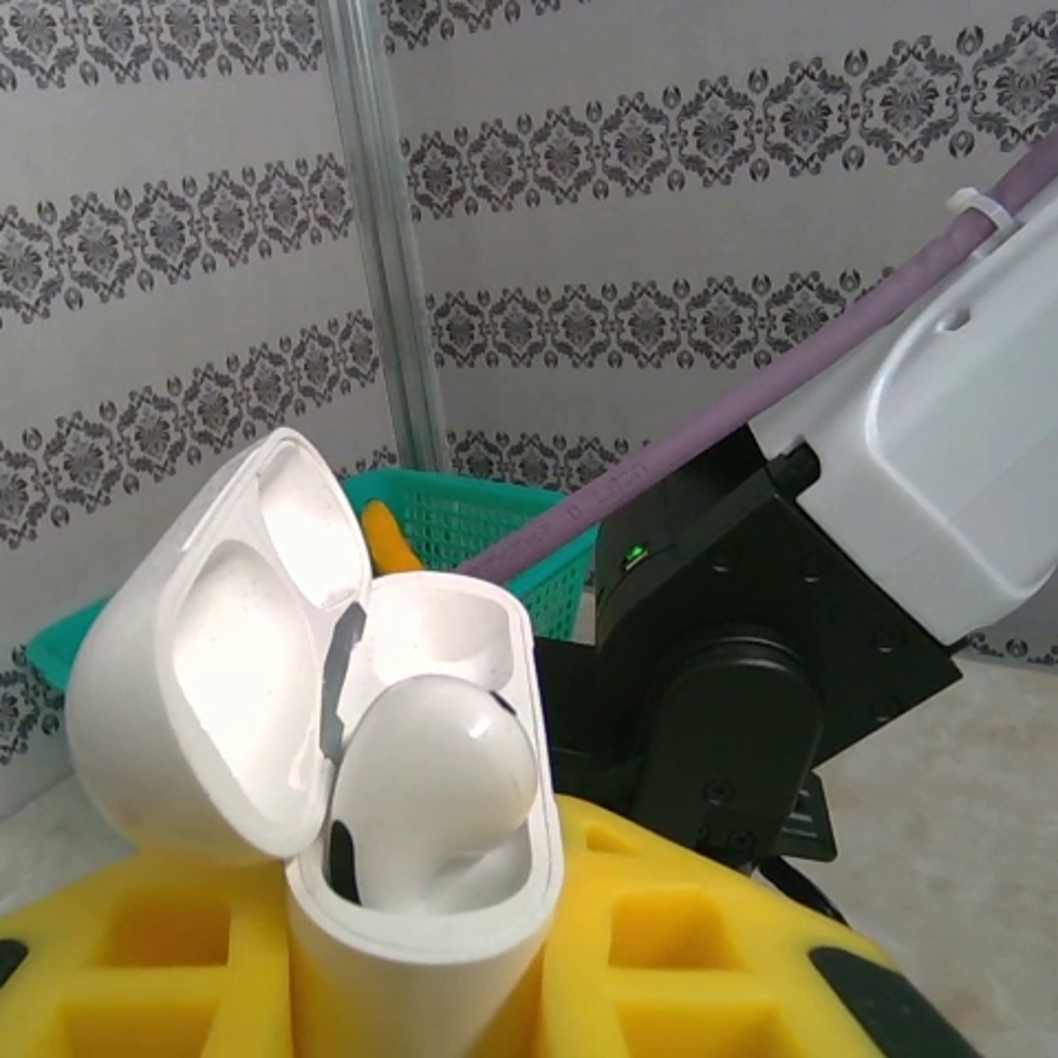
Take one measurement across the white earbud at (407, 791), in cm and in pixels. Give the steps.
True size ≈ 1.5 cm
Endpoints: (340, 770), (519, 826)
Size in the image = sqrt((519 - 340)^2 + (826 - 770)^2) = 188 px
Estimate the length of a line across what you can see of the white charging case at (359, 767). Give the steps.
True size ≈ 4.4 cm
Endpoints: (168, 534), (525, 969)
Size in the image = sqrt((525 - 168)^2 + (969 - 534)^2) = 563 px
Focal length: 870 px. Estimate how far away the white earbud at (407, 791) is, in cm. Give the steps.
Depth = focal length * true size / size in the image = 870 * 1.5 / 188 = 6.9 cm
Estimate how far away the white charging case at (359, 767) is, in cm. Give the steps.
Depth = focal length * true size / size in the image = 870 * 4.4 / 563 = 6.8 cm
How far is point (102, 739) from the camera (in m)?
0.062
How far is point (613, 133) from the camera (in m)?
0.641
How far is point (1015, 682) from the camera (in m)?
0.534
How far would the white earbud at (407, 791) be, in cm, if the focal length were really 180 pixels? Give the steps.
Depth = focal length * true size / size in the image = 180 * 1.5 / 188 = 1.4 cm
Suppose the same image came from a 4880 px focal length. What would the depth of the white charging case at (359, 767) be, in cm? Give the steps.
Depth = focal length * true size / size in the image = 4880 * 4.4 / 563 = 38.1 cm
